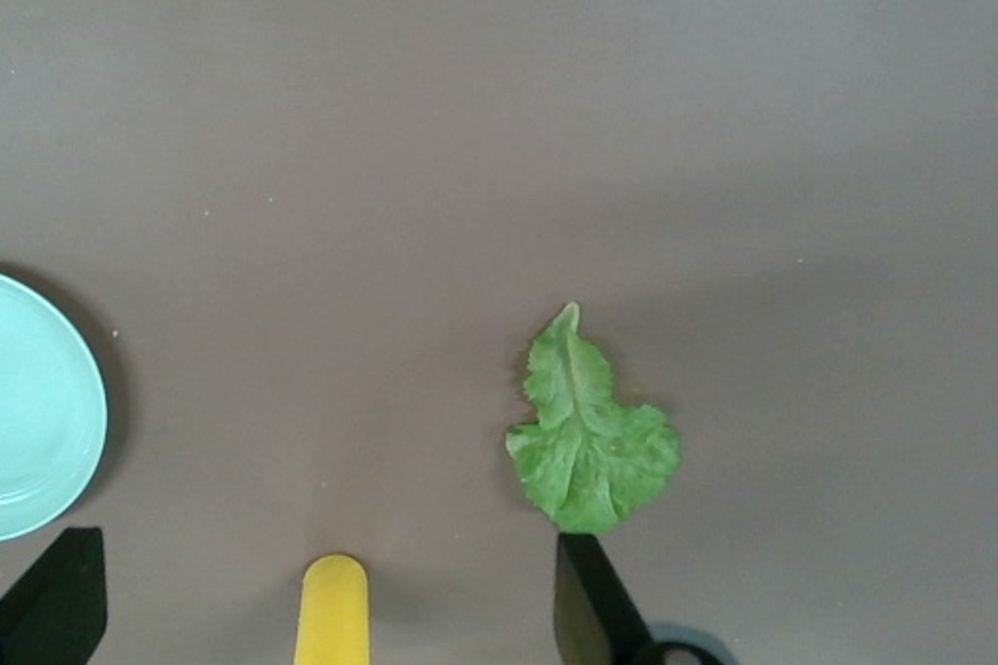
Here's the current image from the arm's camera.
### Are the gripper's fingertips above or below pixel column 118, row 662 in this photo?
above

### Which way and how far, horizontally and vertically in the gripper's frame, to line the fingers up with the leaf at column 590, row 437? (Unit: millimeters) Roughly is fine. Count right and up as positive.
(159, -103)

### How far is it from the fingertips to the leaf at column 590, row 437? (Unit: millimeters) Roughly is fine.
417

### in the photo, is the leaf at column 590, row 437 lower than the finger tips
no

